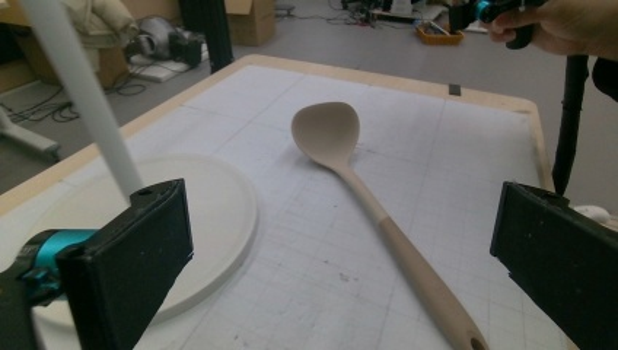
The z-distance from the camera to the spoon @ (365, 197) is 32.5 cm.
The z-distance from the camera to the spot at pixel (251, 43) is 264.5 cm.
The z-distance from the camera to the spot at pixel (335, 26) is 308.4 cm.
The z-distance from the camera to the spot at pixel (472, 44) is 270.5 cm.
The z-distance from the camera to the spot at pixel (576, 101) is 34.6 cm.
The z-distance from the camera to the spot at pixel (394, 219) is 31.6 cm.
